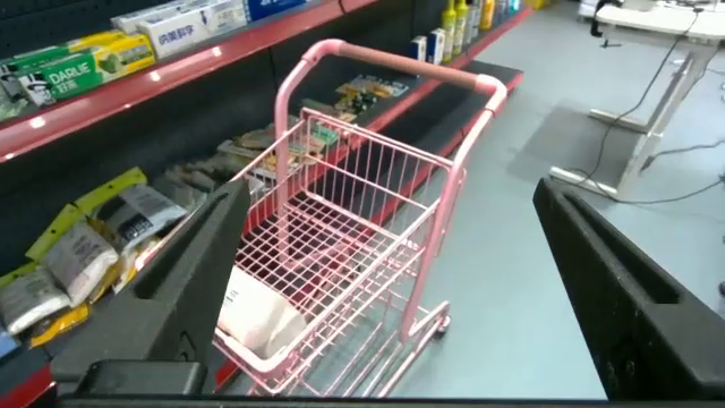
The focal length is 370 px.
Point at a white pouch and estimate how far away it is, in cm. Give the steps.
Location: (261, 319)
Endpoints: (239, 341), (273, 291)
Apparent span = √((273 − 239)² + (341 − 291)²) = 60 px
Physical span ≈ 7.6 cm
Distance = focal length × physical span ÷ apparent span = 370 × 7.6 ÷ 60 = 46.9 cm
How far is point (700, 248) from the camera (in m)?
1.465
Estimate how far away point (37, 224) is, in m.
0.817
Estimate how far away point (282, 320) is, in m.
0.514
